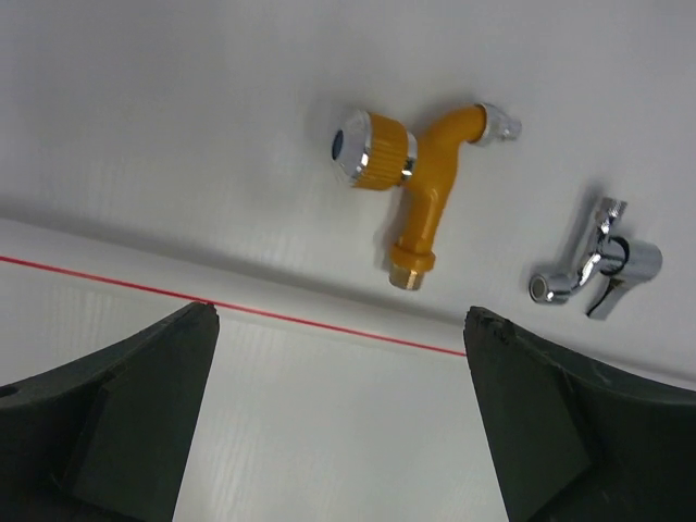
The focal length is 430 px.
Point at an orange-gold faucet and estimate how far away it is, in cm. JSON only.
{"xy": [381, 157], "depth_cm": 20.4}
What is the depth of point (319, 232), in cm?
24.7
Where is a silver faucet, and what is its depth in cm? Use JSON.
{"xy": [629, 261], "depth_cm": 28.3}
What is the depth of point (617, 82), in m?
0.263
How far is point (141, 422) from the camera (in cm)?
9.6
